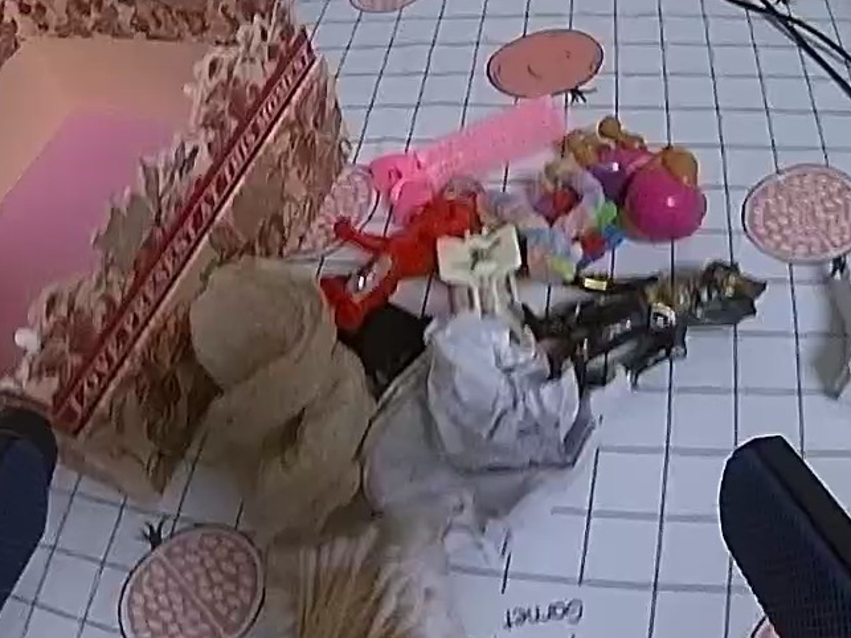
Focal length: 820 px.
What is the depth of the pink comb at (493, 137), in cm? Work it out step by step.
Real size ≈ 10.8 cm
Endpoints: (380, 195), (559, 104)
Size in pixels = sqrt((559 - 380)^2 + (195 - 104)^2) = 201 px
Distance = focal length * real size / size in pixels = 820 * 10.8 / 201 = 44.1 cm
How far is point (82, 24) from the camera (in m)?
0.475
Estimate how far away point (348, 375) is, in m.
0.310
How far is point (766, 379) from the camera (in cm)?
31.6
